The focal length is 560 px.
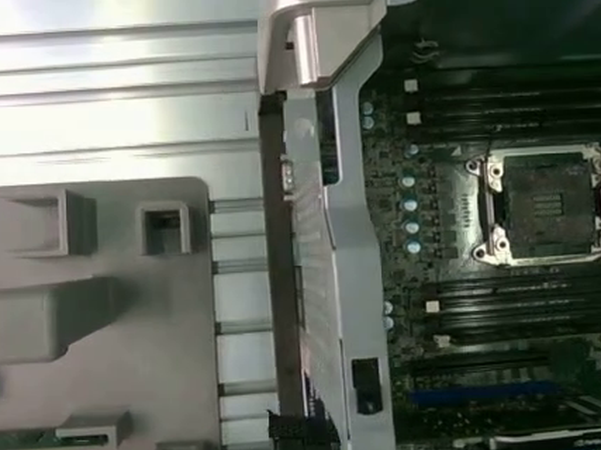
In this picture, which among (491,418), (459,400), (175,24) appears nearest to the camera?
(491,418)

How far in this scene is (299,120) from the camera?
28.3 cm

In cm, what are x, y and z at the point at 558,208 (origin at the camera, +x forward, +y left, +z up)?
(36.8, -16.5, 1.0)

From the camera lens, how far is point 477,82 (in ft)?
1.204

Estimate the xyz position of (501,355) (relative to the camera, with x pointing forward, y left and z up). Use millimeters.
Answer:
(360, -127, -83)

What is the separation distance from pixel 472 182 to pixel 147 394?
0.248 metres

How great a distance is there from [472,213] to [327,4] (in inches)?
7.86

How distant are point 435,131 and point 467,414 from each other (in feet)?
0.566

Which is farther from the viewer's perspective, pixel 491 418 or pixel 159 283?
pixel 159 283

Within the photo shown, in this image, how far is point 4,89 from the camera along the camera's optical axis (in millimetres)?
353

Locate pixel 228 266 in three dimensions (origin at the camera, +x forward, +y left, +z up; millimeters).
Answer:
(363, 47, -27)

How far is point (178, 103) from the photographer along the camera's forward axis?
0.364 m

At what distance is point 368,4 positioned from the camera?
0.682ft

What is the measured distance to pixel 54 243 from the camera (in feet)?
1.131

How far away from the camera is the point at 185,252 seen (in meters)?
0.319

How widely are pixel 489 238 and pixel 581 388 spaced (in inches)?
4.38

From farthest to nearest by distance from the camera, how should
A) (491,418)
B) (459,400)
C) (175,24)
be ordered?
(175,24)
(459,400)
(491,418)

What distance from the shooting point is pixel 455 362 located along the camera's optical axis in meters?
0.356

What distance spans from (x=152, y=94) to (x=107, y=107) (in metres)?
0.031

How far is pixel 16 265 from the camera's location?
1.122ft

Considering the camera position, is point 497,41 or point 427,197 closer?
point 497,41

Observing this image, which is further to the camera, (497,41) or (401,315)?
(401,315)

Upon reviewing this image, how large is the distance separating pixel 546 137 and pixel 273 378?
0.237 metres
